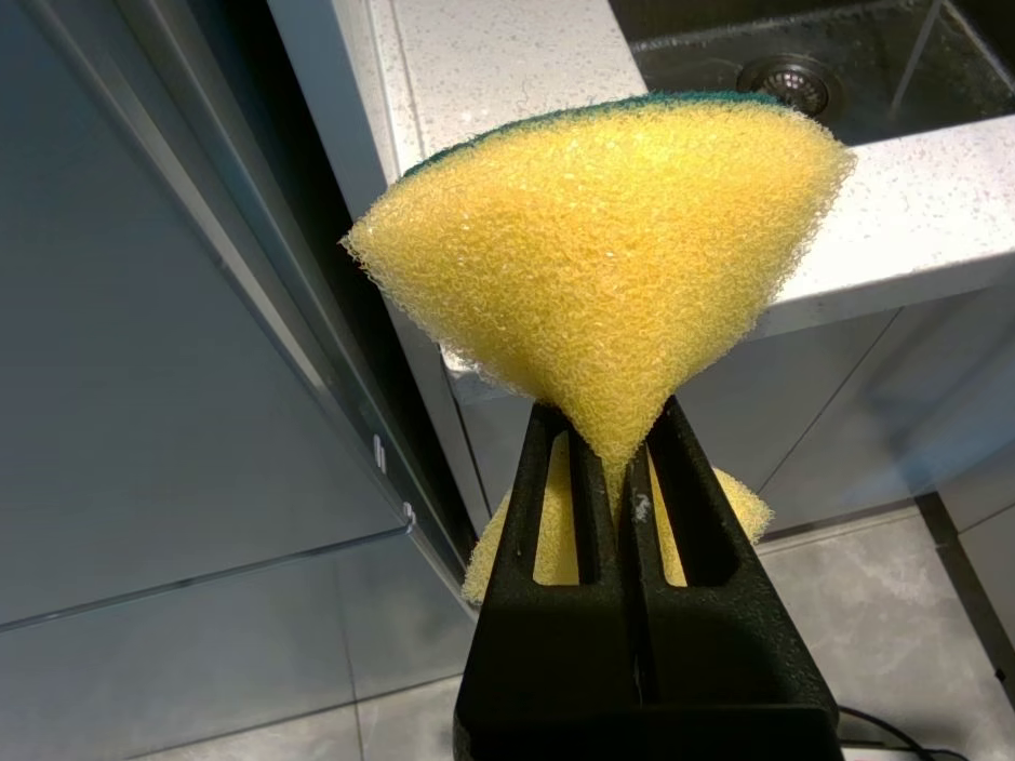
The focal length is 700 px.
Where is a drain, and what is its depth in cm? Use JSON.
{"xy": [786, 77], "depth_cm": 79.3}
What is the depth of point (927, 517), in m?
1.11
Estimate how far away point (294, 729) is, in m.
1.03
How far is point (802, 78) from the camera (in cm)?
79.0
